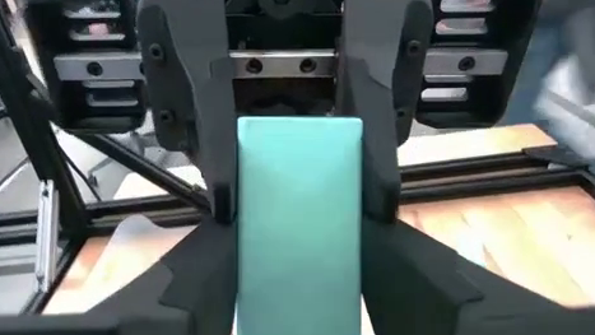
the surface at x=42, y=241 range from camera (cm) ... 54
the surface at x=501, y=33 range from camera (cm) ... 17
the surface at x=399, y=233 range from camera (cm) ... 9
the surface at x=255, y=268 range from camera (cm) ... 9
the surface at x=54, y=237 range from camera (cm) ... 56
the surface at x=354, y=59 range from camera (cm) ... 12
